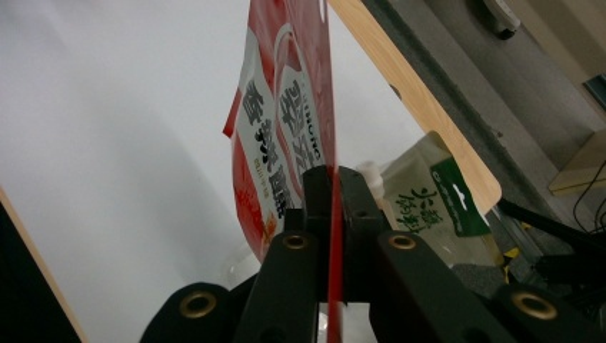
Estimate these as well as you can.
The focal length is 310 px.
Depth reading at the green pouch seen at (430, 207)?
(A) 7.0 cm
(B) 32.4 cm
(C) 11.7 cm
(D) 19.5 cm
=> B
In this picture, how far from the camera is the spot at pixel (380, 49)?
(A) 54.4 cm
(B) 34.0 cm
=> A
does the spot at pixel (452, 179) sit closer to the lens than the spot at pixel (556, 190) does
(A) Yes
(B) No
=> A
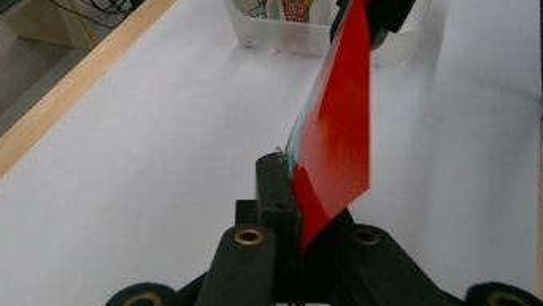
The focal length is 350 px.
Depth reading at the spot at pixel (316, 298)?
(A) 2.8 cm
(B) 8.3 cm
(C) 4.8 cm
=> B
In this picture, how far from the camera is the spot at pixel (531, 110)?
(A) 34.0 cm
(B) 18.3 cm
(C) 9.9 cm
(D) 63.0 cm
=> A
does the bin seen at (262, 32) sit closer to the lens than the spot at pixel (483, 181) does
(A) No
(B) Yes
=> A
